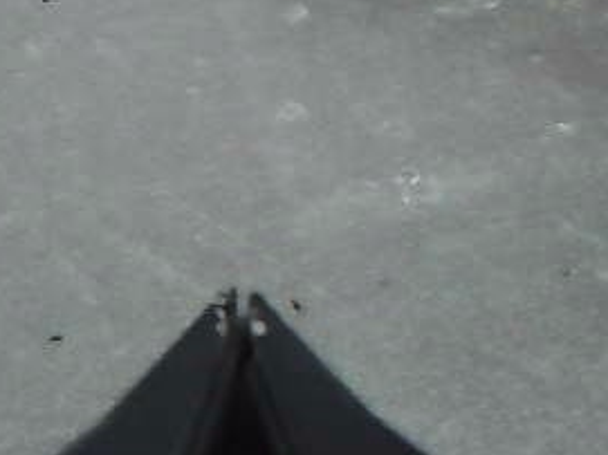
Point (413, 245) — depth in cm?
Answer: 33.5cm
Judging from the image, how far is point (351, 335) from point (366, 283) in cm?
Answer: 2.3cm
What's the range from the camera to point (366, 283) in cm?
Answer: 32.2cm
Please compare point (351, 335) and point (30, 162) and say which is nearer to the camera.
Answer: point (351, 335)
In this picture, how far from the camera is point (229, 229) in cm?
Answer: 34.5cm
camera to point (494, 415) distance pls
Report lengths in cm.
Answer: 28.1cm
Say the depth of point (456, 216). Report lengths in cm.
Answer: 34.7cm
